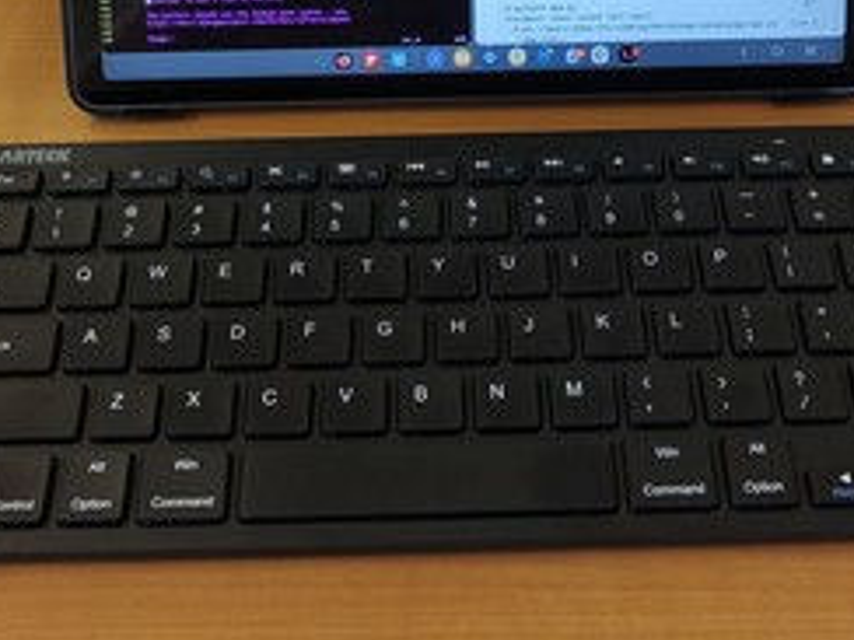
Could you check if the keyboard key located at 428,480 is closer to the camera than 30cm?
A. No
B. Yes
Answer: A. No
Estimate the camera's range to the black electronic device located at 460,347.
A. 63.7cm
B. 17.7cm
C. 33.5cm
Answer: A. 63.7cm
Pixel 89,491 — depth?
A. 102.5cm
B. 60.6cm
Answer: B. 60.6cm
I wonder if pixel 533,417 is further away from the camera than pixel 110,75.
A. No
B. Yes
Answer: A. No
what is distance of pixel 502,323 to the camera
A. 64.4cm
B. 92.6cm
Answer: A. 64.4cm
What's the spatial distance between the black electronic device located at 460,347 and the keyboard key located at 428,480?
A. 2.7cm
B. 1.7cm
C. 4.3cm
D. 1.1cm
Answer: C. 4.3cm
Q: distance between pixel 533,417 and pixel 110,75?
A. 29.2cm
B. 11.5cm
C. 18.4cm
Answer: C. 18.4cm
